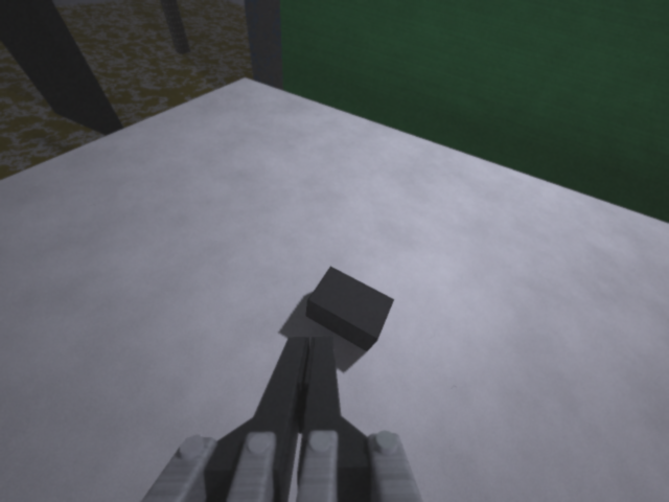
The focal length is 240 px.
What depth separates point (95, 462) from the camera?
133mm

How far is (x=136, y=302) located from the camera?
0.615 ft

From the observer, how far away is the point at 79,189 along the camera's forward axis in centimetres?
24.8

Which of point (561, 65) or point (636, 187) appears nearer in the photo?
point (561, 65)

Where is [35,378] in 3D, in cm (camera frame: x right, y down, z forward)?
(-19.0, 8.1, 15.2)

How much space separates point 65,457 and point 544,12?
70.5 cm

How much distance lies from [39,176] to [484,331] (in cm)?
47.0

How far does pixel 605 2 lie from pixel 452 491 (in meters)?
0.612

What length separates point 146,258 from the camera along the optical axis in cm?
21.1

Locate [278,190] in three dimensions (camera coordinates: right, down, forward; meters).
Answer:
(-0.067, -0.072, 0.287)

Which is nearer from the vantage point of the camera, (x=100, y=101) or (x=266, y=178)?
(x=266, y=178)

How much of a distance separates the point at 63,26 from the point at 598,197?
2.067 meters

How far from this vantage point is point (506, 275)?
25.3 cm

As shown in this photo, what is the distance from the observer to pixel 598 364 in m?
0.207

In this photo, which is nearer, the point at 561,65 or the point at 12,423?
the point at 12,423

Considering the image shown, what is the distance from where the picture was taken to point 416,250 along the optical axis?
0.258 m

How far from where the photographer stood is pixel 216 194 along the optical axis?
27.0 centimetres

